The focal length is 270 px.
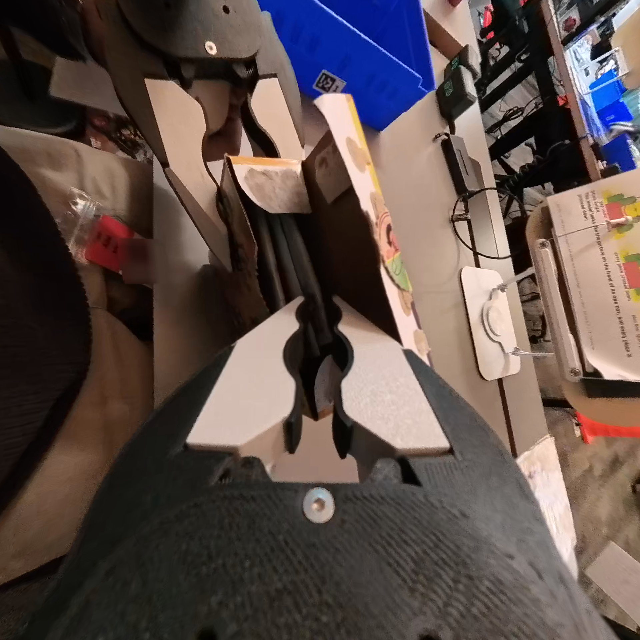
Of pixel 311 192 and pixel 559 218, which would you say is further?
pixel 559 218

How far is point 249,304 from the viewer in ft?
0.596

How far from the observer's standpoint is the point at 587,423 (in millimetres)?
2371

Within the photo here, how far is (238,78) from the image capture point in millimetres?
157

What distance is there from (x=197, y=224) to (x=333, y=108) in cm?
10.0

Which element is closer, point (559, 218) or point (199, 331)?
point (199, 331)

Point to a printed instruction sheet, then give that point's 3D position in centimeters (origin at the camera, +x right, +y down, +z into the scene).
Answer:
(606,259), at (39.2, -8.2, 36.8)

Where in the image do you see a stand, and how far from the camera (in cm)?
(491, 322), 53.3 cm

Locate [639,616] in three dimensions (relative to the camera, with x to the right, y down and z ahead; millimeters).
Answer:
(1842, 1707, 1546)

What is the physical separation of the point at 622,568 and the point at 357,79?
9.634ft

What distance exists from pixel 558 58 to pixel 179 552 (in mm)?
2327

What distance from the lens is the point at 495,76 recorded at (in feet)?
6.612

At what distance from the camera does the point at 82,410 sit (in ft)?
0.815

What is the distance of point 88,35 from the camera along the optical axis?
18.0 cm

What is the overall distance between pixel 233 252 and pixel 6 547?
1.008ft

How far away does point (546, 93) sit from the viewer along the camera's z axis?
4.940ft

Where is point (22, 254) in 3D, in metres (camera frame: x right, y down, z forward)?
(-0.226, -0.050, 0.204)

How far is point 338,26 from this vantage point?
30.5cm
